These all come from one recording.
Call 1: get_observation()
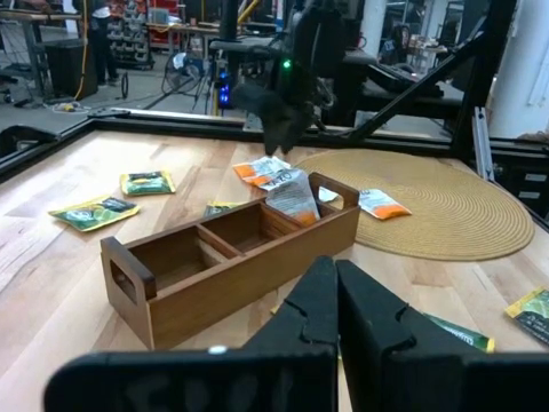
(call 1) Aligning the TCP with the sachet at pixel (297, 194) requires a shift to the left.
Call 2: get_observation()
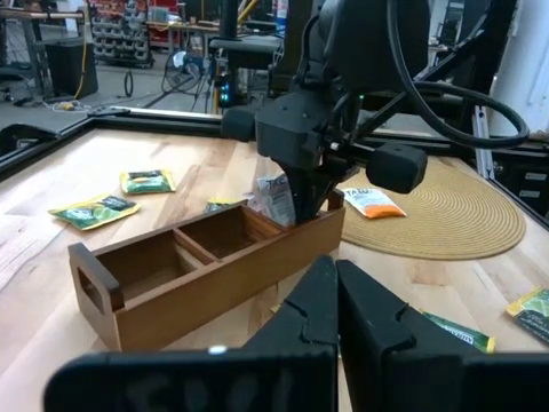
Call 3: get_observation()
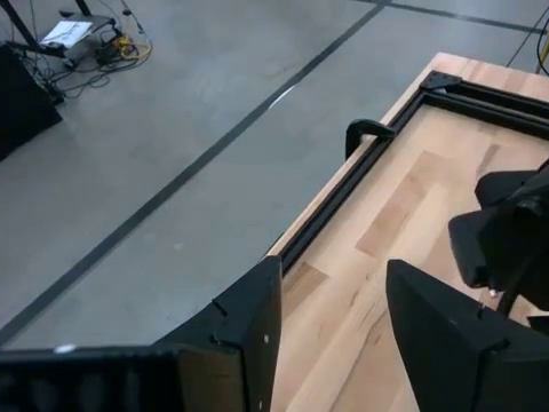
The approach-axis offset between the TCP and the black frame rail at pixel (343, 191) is 17.0 in.
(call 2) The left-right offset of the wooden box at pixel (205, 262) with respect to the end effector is 3.6 in left.
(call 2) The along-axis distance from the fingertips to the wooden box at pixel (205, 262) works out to 6.8 in.
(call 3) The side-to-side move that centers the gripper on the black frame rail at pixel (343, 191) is 1.8 in right.
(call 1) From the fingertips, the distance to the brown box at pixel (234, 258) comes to 7.8 in.
